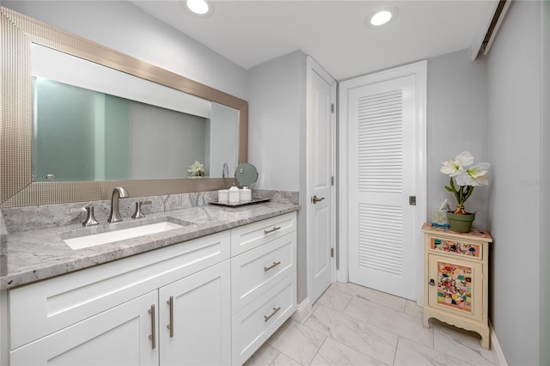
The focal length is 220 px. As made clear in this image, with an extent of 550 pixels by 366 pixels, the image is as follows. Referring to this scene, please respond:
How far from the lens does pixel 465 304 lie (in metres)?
1.62

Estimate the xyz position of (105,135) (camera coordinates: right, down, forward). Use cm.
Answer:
(-98, -27, 129)

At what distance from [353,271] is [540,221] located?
1726mm

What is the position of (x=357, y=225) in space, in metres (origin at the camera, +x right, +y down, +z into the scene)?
(0.89, 0.46, 2.40)

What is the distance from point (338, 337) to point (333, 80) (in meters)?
2.35

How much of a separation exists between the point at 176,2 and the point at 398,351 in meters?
2.65

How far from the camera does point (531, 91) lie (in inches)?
39.4

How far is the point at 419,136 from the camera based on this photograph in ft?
6.63

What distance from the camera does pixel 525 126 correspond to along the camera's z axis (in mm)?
1062

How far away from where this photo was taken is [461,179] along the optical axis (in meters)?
1.58

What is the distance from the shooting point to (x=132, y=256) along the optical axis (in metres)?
0.83

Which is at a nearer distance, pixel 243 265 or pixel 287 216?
pixel 243 265

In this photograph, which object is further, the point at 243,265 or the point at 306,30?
the point at 306,30

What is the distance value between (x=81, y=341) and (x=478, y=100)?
2787 millimetres

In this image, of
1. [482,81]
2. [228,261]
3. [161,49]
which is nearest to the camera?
[228,261]

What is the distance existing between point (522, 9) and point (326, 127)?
4.59 ft

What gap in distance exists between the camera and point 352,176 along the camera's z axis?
2424 millimetres

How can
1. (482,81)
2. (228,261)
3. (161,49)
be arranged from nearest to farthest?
(228,261) → (161,49) → (482,81)

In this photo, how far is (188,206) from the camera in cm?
169

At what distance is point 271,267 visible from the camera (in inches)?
58.6

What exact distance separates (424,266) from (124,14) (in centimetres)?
278

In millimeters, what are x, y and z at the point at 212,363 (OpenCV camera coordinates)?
(-311, 904, 1116)

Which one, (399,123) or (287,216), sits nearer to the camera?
(287,216)
